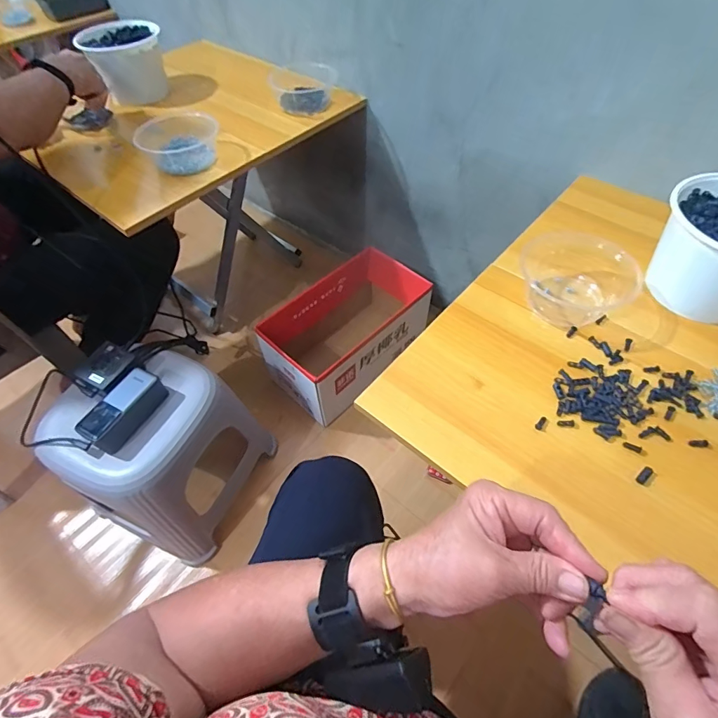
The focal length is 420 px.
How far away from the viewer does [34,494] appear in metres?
0.859

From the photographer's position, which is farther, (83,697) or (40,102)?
(40,102)

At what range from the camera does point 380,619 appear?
10.22 inches

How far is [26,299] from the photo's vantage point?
0.719 m

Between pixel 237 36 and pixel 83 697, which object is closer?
pixel 83 697

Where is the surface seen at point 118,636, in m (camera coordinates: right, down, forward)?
(-0.153, 0.177, 0.270)

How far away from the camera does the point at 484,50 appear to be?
2.201 feet

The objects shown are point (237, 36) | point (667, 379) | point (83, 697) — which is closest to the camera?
point (83, 697)

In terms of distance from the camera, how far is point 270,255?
1.297m

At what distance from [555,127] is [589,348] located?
41.9cm

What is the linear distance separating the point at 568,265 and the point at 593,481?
0.261 metres

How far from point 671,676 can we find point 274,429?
0.883m

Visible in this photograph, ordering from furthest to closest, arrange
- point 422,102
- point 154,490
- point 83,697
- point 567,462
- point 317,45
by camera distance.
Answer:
point 317,45
point 422,102
point 154,490
point 567,462
point 83,697

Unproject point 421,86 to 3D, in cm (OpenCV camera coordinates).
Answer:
(11.8, -51.2, 78.0)

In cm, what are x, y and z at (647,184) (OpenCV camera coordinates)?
(43.3, -26.3, 62.1)

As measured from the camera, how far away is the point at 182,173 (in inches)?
28.91

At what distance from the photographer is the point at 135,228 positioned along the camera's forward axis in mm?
662

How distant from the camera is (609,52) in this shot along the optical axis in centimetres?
57.0

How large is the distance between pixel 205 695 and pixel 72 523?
75.3 cm

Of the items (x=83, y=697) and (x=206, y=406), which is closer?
(x=83, y=697)

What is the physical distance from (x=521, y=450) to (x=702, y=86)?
526mm

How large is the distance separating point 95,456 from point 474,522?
23.57 inches

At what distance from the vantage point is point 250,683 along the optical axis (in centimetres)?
26.1
